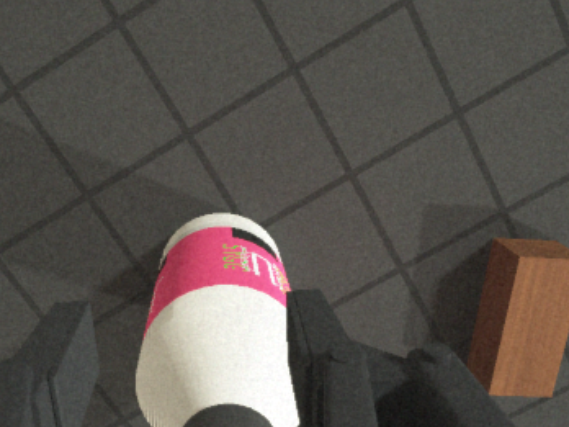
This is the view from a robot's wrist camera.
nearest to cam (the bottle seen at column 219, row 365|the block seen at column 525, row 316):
bottle
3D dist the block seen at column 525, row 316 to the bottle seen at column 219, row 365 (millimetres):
182
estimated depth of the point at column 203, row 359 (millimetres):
185
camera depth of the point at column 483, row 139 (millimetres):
306
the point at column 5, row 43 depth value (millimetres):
269
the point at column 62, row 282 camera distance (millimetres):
302
